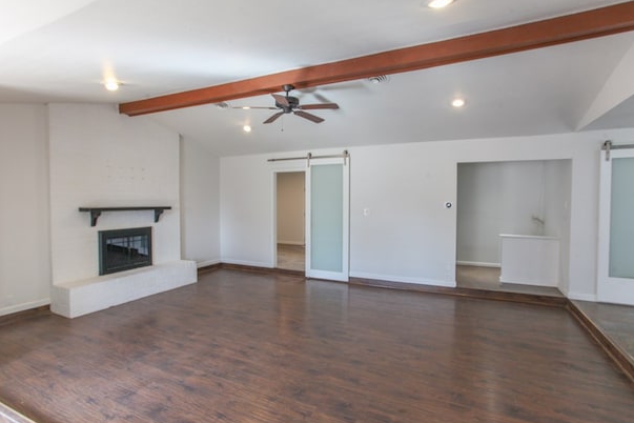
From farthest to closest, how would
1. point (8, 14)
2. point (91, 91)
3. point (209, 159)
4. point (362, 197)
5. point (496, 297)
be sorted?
point (209, 159) > point (362, 197) > point (496, 297) > point (91, 91) > point (8, 14)

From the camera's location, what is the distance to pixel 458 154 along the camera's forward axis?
5218 millimetres

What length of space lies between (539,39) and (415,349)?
2.90 metres

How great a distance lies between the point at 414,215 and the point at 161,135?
4.64 m

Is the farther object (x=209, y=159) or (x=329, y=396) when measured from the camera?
(x=209, y=159)

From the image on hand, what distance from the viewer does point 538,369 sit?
2884 millimetres

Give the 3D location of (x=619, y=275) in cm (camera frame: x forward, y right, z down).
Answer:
(428, 400, 84)

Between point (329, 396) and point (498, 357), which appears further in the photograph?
point (498, 357)

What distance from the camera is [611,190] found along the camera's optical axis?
4288mm

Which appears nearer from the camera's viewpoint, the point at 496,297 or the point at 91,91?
the point at 91,91

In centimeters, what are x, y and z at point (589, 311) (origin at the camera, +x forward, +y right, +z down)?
(400, 337, 124)

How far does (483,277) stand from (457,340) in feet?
9.10

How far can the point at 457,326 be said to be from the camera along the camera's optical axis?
3.89 metres

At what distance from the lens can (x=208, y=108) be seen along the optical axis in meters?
5.12

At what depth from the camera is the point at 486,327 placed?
386 cm

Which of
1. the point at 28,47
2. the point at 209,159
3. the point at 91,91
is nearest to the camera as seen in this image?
the point at 28,47

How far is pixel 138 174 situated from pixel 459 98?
4.99 meters

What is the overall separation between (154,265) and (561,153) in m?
6.62

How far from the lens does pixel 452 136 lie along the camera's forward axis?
5101mm

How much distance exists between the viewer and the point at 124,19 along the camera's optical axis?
222 cm

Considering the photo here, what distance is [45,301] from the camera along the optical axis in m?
4.47

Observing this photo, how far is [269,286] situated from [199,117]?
3.11m

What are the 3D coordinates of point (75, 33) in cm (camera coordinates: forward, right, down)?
(239, -176, -129)
